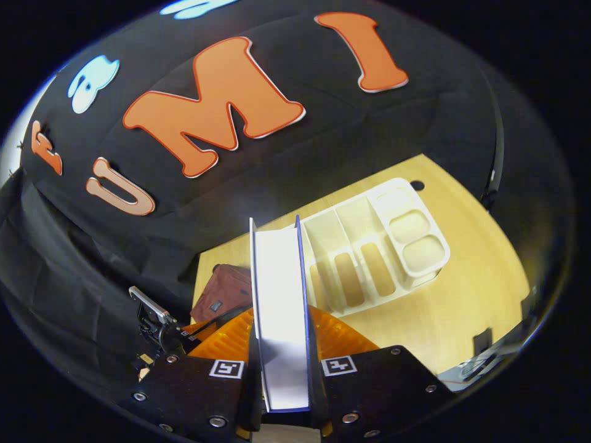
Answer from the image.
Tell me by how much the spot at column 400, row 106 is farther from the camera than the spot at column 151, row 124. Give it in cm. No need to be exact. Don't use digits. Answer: Eleven centimetres.
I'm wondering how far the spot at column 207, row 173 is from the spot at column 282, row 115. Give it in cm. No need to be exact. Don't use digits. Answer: Twenty-seven centimetres.
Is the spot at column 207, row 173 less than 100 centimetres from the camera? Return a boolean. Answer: True
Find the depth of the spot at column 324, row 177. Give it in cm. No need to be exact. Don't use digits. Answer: Sixty-one centimetres.
